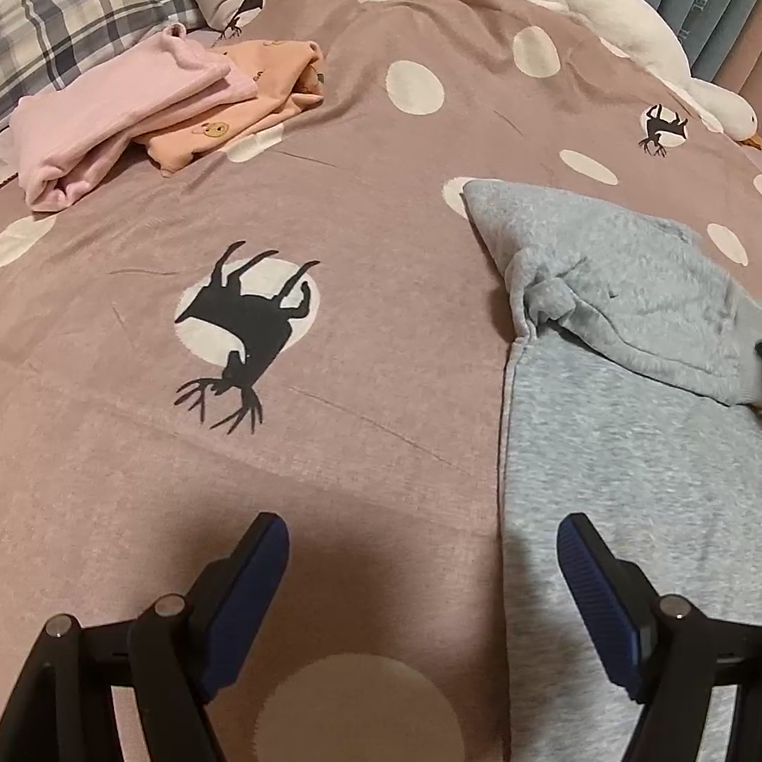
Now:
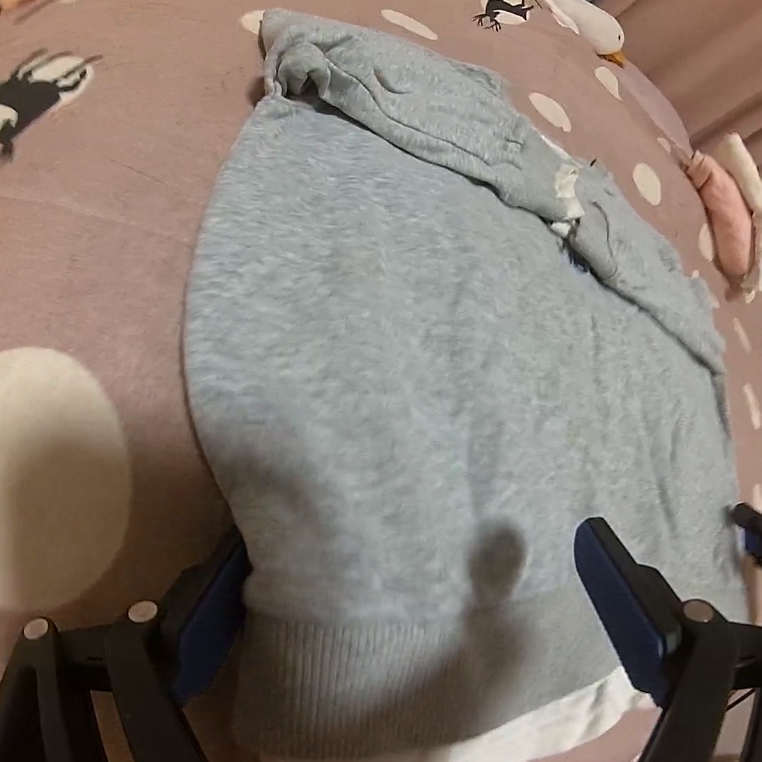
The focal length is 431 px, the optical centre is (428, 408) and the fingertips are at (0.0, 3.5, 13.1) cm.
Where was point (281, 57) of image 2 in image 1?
[529, 293]
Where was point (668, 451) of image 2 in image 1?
out of view
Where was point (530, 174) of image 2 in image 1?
[743, 360]
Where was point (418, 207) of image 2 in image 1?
[671, 458]
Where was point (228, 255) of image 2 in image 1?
[539, 564]
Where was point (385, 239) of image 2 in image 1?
[649, 501]
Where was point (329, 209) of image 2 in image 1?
[604, 480]
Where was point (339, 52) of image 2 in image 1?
[576, 276]
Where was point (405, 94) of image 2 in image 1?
[626, 295]
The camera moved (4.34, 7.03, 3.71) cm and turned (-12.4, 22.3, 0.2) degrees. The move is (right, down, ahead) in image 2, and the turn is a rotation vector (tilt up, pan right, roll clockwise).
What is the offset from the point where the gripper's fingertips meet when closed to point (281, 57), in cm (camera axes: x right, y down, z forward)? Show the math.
Same point in image 1: (529, 293)
Lens distortion: too large to triangulate
Depth ≈ 14.5 cm
Right of the camera ≈ -7.0 cm
Down from the camera ≈ -16.7 cm
From the fingertips = (right, down, depth) − fingertips = (-7.0, -16.7, 14.5) − (0.0, 3.5, 13.1) = (-7.0, -20.2, 1.4) cm
Would closing now pinch that exact spot? no
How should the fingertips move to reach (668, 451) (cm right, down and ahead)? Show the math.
Same point in image 1: out of view, so can't triangulate
Depth ≈ 24.3 cm
Right of the camera ≈ 15.3 cm
Down from the camera ≈ 2.8 cm
From the fingertips = (right, down, depth) − fingertips = (15.3, 2.8, 24.3) − (0.0, 3.5, 13.1) = (15.3, -0.7, 11.2) cm
Would closing now pinch that exact spot? no
